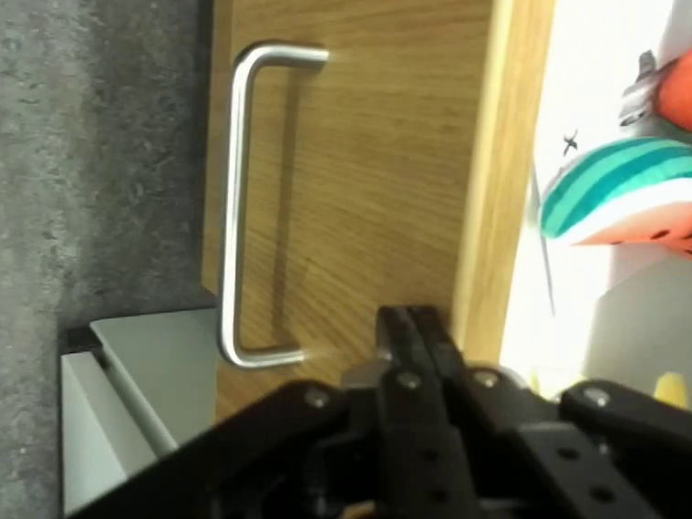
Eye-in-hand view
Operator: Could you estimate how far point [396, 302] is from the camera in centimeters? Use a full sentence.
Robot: Relative to the camera, point [396, 302] sits at a depth of 18.4 centimeters.
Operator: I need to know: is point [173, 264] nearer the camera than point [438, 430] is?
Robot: No.
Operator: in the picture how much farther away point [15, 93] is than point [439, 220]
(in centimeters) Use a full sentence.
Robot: The camera's distance to point [15, 93] is greater than its distance to point [439, 220] by 68.5 centimeters.
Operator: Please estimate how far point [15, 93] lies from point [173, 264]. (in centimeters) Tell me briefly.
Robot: Straight-line distance, point [15, 93] to point [173, 264]: 34.1 centimeters.
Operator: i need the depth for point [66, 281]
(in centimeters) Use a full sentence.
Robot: The depth of point [66, 281] is 96.5 centimeters.
